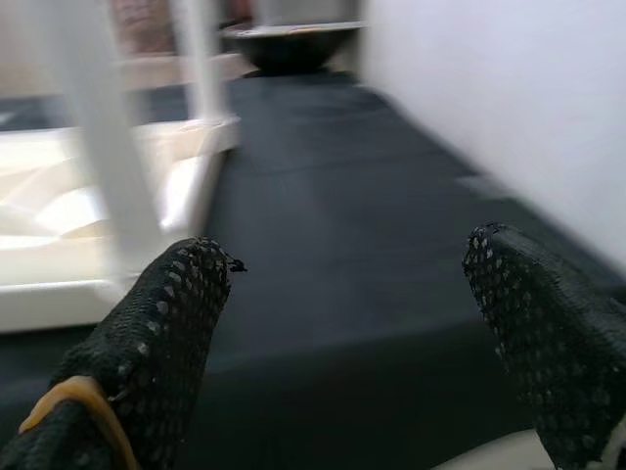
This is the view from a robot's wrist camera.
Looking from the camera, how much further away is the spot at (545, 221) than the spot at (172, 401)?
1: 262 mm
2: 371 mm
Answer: 1
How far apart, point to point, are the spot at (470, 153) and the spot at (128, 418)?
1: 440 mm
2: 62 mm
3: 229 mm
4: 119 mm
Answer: 1
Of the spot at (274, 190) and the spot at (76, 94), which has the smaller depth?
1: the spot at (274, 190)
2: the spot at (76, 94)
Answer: 2
